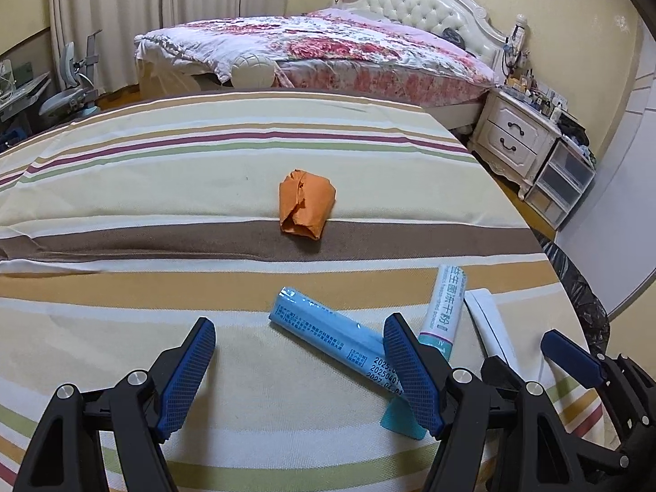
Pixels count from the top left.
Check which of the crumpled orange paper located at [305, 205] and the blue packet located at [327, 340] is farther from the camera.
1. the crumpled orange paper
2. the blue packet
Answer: 1. the crumpled orange paper
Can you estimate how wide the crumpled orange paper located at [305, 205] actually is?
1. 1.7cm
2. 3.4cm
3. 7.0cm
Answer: 2. 3.4cm
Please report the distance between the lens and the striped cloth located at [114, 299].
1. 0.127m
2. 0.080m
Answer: 1. 0.127m
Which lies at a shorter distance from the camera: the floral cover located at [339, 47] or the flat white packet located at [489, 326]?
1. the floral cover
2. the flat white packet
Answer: 2. the flat white packet
